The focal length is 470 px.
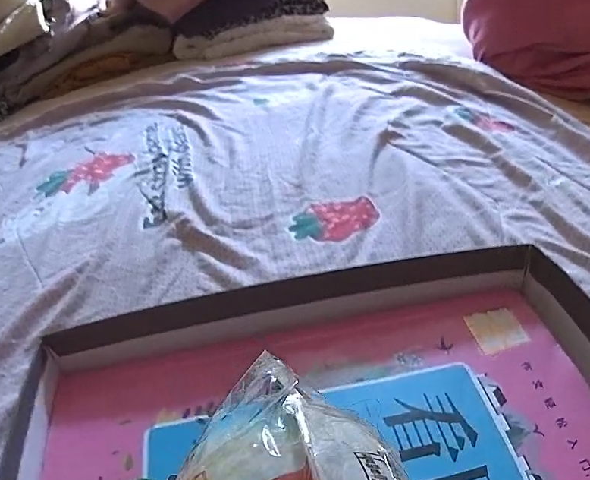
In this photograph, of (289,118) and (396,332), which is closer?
(396,332)

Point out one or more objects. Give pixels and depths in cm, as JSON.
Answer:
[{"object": "strawberry-print cover", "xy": [222, 165], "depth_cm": 45.2}, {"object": "shallow box tray", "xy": [575, 309], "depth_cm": 22.7}, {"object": "blue printed panel", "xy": [459, 439], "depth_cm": 18.7}]

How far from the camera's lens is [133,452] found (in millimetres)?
198

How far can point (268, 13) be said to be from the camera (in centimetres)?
105.3

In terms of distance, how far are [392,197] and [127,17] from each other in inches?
39.11

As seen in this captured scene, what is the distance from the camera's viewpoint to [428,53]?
0.86 m

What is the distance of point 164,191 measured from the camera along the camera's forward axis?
414mm

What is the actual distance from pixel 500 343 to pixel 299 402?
7.50 inches

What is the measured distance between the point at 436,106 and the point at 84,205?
0.41 meters

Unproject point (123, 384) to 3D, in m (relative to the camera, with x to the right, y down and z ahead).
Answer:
(-0.094, 0.075, 0.235)

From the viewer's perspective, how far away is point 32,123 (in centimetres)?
72.7

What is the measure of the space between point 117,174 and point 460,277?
1.176 feet

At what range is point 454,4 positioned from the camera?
257.0 cm

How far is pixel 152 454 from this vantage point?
0.20 m

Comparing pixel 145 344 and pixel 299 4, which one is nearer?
pixel 145 344

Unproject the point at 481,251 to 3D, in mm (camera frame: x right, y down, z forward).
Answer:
(111, 2, 265)

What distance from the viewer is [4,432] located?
0.690ft

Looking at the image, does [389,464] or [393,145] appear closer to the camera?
[389,464]
